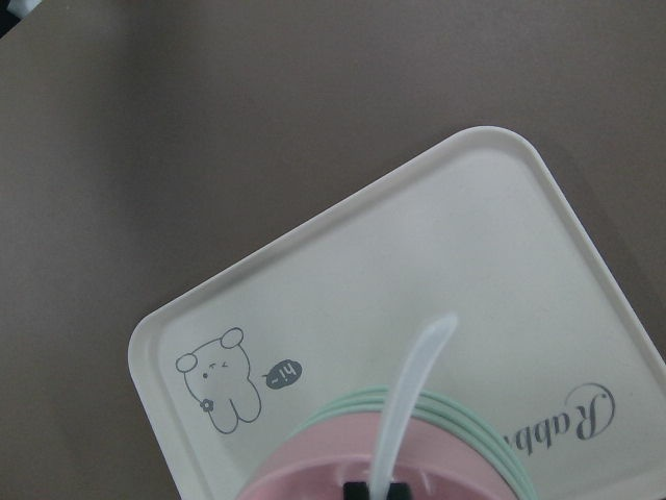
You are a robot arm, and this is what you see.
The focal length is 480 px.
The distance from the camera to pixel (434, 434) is 0.203 metres.
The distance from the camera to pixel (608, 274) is 0.260 metres.
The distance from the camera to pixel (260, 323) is 0.327 metres.
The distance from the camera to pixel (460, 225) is 0.287 metres.
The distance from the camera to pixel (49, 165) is 0.391 metres.
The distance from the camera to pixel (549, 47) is 0.276 metres.
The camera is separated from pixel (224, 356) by 0.335 metres.
